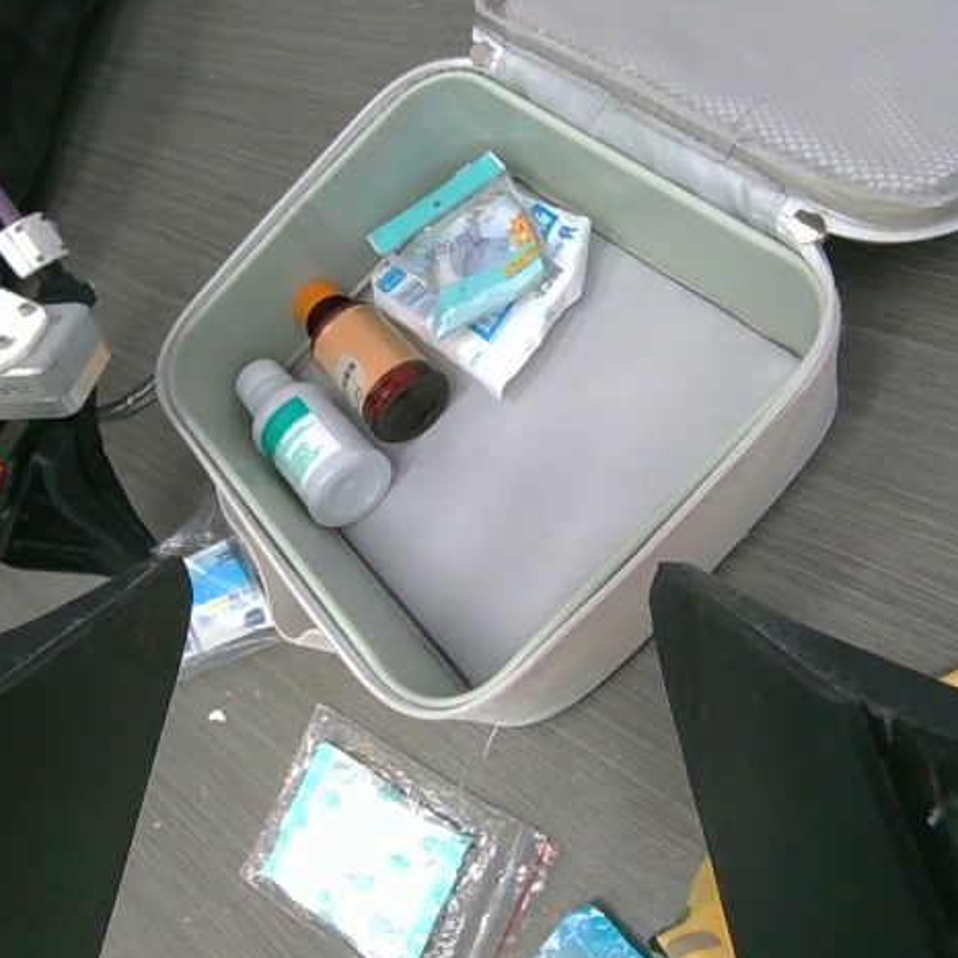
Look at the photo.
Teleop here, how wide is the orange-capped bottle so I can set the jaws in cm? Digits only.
3.9
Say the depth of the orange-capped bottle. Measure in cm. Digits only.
38.3
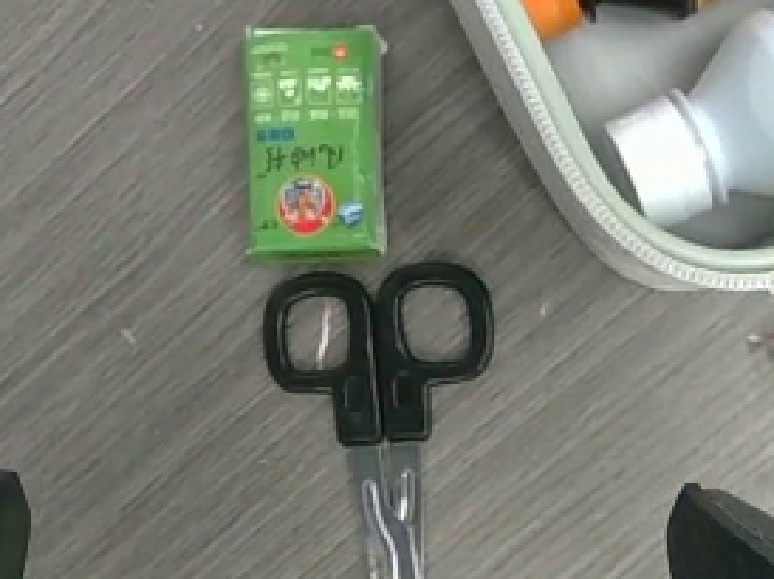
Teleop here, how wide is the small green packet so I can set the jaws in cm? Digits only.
3.4
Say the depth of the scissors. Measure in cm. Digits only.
30.0
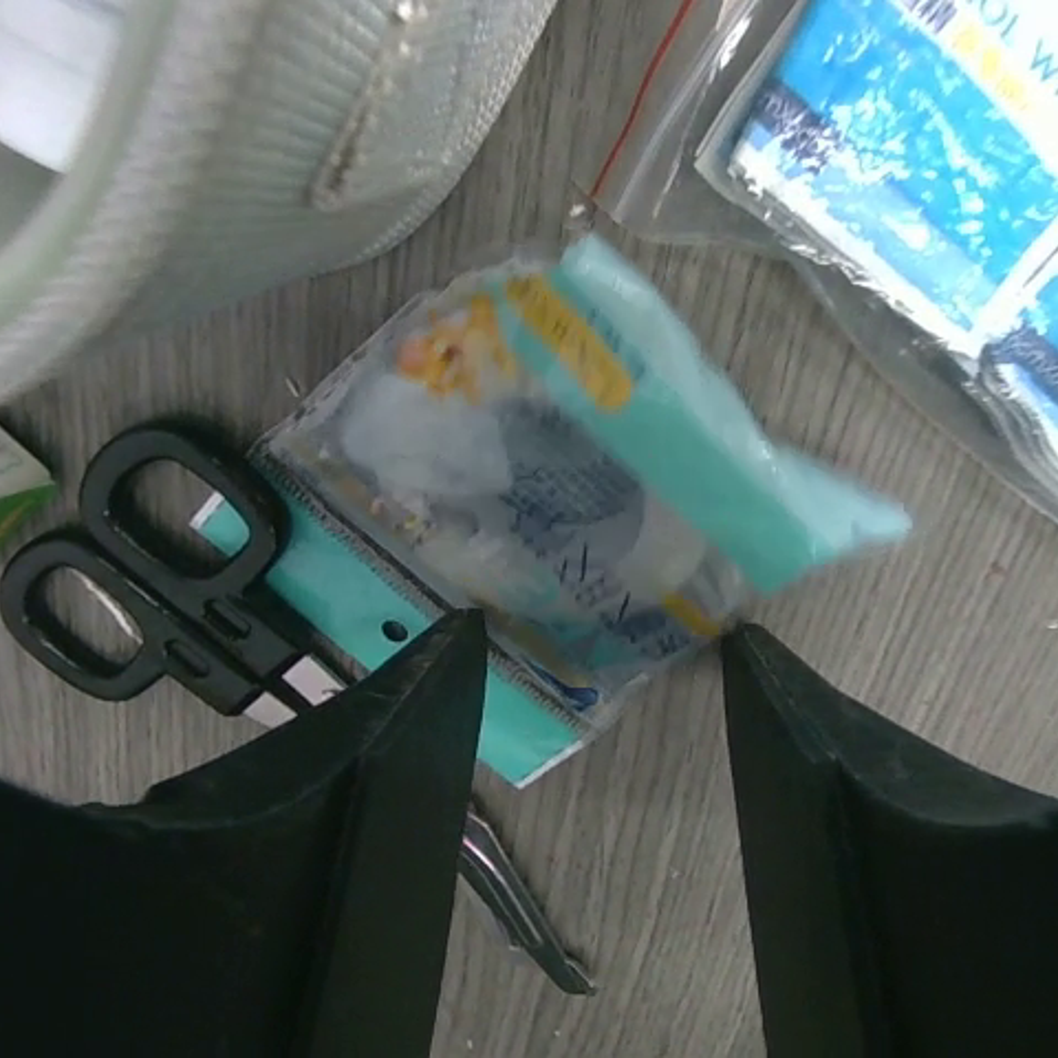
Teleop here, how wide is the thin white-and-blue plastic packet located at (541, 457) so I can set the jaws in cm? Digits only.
6.7
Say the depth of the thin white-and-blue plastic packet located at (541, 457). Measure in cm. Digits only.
12.2
